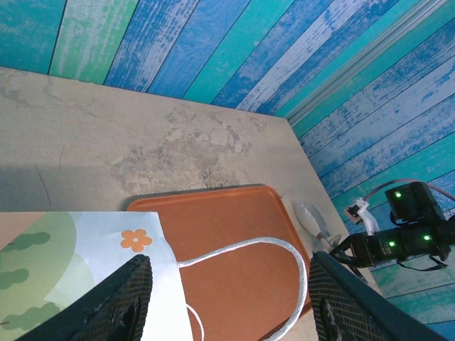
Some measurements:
Estimate depth: the brown tray near (x=242, y=291). In inches, please. Leave out the unit.
18.4
Teleop check: in the wrist view, should I jog up or down to line up with the brown tray near (x=242, y=291), and how far, in inches?
down by 12.7
How far is the brown tray near (x=242, y=291) laterally from where the fingertips are, in inches?
right by 0.9
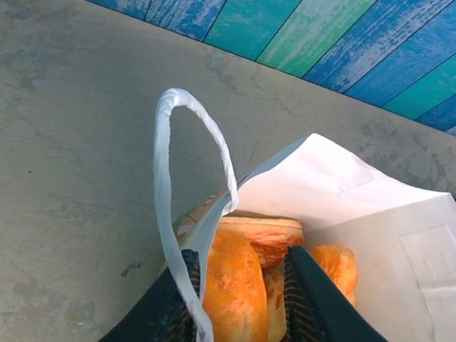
Estimate depth: the paper bag near (x=429, y=293). In inches, please. Leave out the unit.
10.0
Teleop check: in the wrist view, should I jog up or down to line up with the paper bag near (x=429, y=293), and how far, in inches?
down by 5.4
How far is the paper bag near (x=429, y=293) laterally from where the fingertips are, in inches?
right by 5.1
